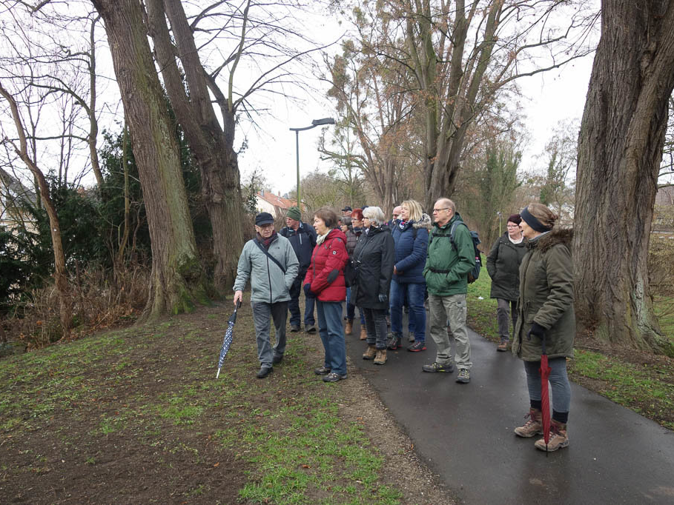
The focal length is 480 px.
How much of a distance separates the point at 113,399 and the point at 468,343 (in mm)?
3863

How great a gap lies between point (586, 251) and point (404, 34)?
503 inches

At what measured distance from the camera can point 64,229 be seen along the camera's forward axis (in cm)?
1391

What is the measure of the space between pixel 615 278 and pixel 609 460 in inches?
155

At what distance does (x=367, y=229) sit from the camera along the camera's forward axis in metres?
6.15

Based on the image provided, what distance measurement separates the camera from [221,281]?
42.2 feet

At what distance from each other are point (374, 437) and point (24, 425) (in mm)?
3218

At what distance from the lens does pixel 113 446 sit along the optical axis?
3.88 meters

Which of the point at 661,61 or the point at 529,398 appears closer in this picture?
the point at 529,398

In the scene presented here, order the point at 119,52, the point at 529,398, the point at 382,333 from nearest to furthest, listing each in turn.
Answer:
1. the point at 529,398
2. the point at 382,333
3. the point at 119,52

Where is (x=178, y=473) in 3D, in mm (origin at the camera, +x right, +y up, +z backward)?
(-1142, -1592, -3440)

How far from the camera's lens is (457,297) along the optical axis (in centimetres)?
541

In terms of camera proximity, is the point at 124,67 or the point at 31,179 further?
the point at 31,179

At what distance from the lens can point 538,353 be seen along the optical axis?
382cm

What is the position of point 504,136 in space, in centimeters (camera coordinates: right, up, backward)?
(815, 565, -2384)

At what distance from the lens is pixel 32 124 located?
44.7 feet

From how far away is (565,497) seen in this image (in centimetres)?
314

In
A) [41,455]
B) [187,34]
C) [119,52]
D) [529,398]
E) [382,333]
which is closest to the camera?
[41,455]

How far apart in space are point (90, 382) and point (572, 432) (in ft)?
16.8

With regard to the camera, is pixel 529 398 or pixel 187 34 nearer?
pixel 529 398

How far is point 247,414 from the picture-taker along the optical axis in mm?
4509

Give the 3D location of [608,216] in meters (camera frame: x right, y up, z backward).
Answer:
(3.80, 0.50, -6.90)

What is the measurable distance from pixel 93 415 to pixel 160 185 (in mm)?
5610
